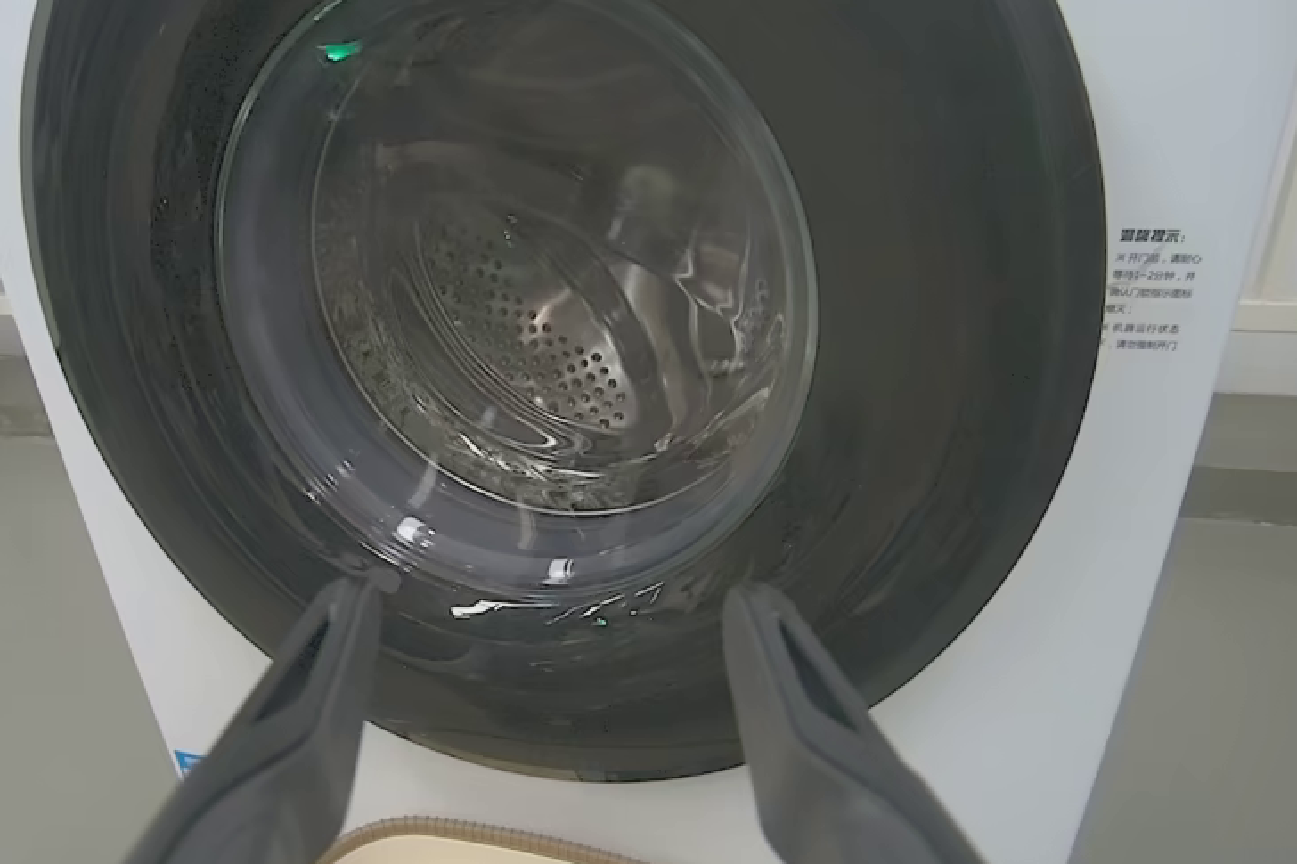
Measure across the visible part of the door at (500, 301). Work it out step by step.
True size ≈ 45.9 cm
Opposite edges: (43, 301), (1101, 301)
Apparent size = 1101 − 43 = 1058 px
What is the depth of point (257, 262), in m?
0.447
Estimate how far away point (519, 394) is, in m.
0.449
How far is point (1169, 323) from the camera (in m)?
0.319
